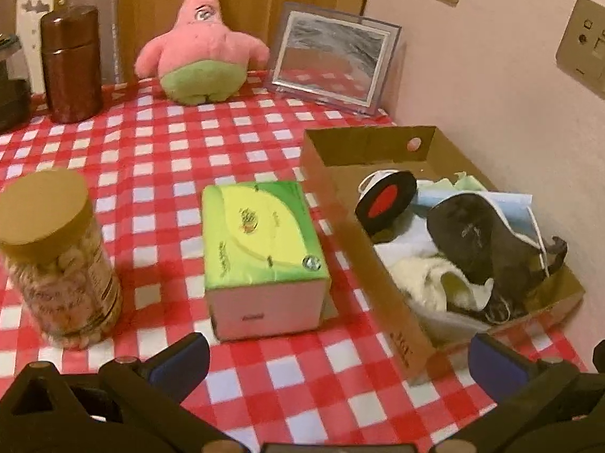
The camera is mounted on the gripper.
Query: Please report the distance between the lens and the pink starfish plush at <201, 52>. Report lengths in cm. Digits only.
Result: 56.1
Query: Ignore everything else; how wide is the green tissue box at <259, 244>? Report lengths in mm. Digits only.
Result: 94
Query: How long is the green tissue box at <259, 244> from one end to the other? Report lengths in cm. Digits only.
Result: 14.3
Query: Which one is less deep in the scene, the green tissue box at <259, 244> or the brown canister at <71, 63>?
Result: green tissue box
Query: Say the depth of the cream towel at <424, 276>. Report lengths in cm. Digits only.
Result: 32.7
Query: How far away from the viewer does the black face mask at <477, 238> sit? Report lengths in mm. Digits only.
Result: 371
